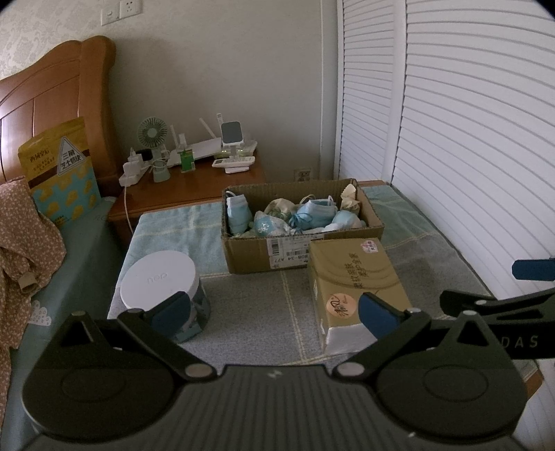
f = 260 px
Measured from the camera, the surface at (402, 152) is 52.4 centimetres away.
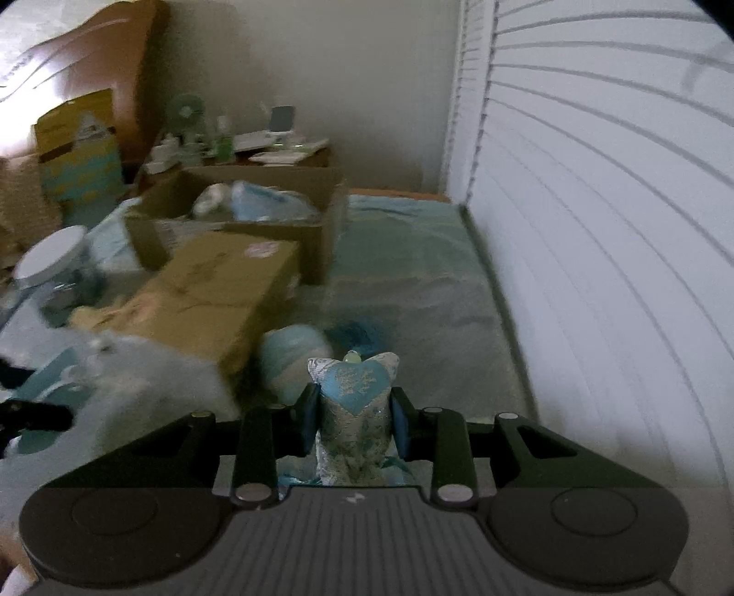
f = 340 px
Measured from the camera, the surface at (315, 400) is 11.4 centimetres away.
